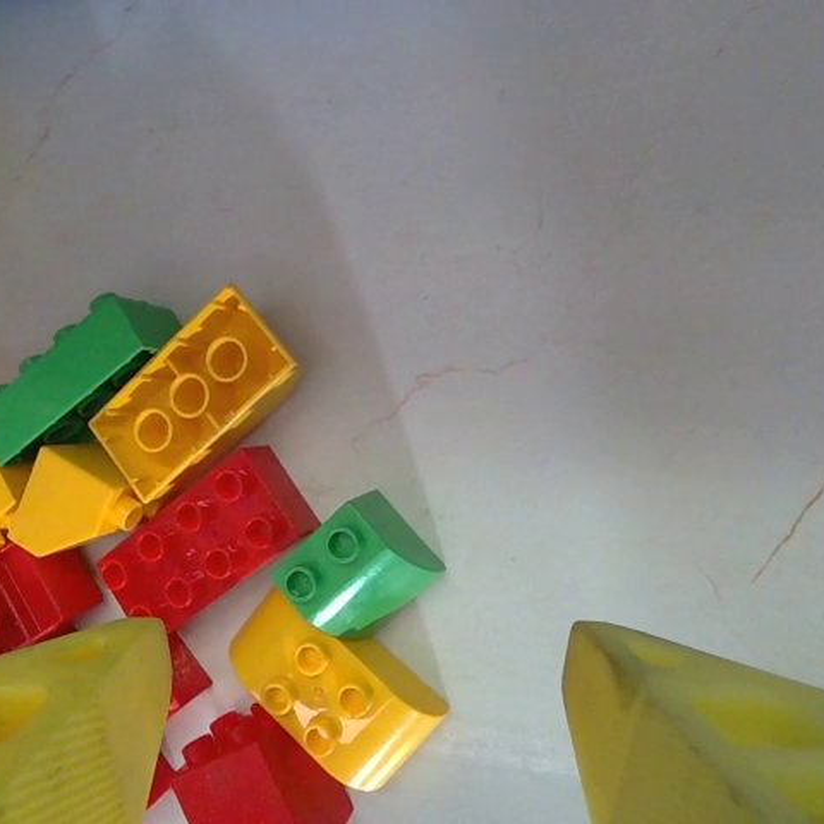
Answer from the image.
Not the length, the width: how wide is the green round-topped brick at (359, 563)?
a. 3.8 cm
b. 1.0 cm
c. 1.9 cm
a
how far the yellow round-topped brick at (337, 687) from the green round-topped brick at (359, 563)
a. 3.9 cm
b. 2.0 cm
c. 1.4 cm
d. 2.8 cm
a
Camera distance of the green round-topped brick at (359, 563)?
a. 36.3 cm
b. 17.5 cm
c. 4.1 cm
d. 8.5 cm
b
